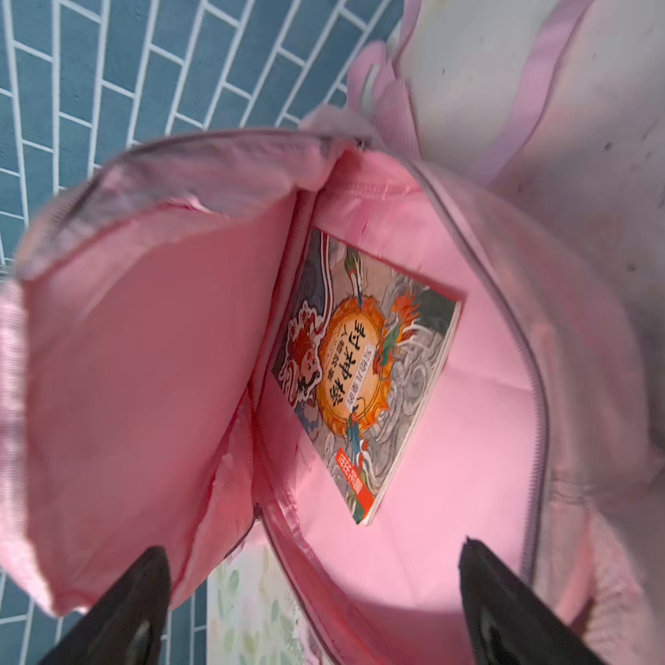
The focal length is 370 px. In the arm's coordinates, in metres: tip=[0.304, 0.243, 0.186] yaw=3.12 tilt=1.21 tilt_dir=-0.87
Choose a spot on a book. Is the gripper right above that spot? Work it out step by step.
Book: pixel (367, 369)
Going straight down, the gripper lands at: (626, 520)
Gap right in the image ≈ -0.076 m
Gap up in the image ≈ 0.075 m
Image right, in the arm's axes = (cos(yaw), sin(yaw)) = (cos(3.12), sin(3.12)) = (-1.000, 0.022)
Image up, in the arm's axes = (-sin(yaw), cos(yaw)) = (-0.022, -1.000)
Move = gap right * image right + gap up * image up = -0.076 * (-1.000, 0.022) + 0.075 * (-0.022, -1.000) = (0.074, -0.077) m
New position = tip + move = (0.304, 0.243) + (0.074, -0.077) = (0.378, 0.166) m
Length of the move = sqrt(0.074^2 + (-0.077)^2) = 0.107 m
Lined up (within 0.02 m)? 0.107 >= 0.02, so no
